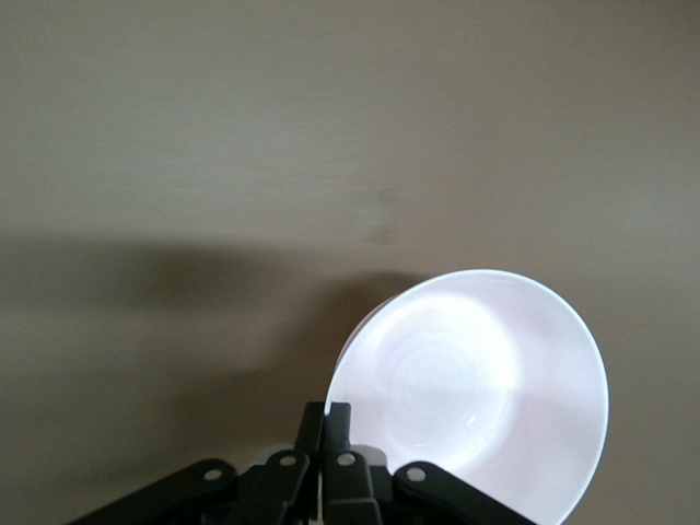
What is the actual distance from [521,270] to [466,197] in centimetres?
5.5

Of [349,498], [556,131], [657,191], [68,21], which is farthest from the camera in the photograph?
[657,191]

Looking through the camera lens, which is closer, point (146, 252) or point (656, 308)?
point (146, 252)

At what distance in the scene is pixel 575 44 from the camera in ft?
0.763

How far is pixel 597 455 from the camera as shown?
0.161 meters

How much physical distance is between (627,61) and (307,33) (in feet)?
0.615

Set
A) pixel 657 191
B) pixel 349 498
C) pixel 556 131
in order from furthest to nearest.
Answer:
pixel 657 191 → pixel 556 131 → pixel 349 498

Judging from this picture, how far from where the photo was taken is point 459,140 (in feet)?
0.718

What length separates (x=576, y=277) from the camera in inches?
9.93

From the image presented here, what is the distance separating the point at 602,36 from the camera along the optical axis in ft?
0.778

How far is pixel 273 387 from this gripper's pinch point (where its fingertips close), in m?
0.053

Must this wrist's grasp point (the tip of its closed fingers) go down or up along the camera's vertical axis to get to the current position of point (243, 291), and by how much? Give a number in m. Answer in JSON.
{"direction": "up", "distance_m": 0.051}

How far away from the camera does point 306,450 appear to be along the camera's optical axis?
126mm

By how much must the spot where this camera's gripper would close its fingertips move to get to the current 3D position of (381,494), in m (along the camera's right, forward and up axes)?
(0.017, -0.056, 0.004)

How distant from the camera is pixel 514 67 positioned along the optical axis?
0.223m

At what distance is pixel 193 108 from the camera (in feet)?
0.594

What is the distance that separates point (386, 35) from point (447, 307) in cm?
13.2

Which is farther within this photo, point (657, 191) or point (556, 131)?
point (657, 191)

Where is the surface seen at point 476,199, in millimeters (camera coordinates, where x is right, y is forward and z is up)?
(66, 226, 36)

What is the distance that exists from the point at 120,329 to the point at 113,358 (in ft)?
0.043

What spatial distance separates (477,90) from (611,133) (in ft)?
0.304

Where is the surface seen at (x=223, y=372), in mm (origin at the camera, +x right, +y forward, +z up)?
(-61, 200, -50)

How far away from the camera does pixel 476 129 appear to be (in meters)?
0.221

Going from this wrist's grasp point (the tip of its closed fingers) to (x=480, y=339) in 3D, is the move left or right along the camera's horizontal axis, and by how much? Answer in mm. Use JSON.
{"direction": "right", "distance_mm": 69}

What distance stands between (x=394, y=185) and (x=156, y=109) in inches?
4.39

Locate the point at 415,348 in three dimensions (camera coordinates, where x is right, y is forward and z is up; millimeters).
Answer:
(28, 194, -37)
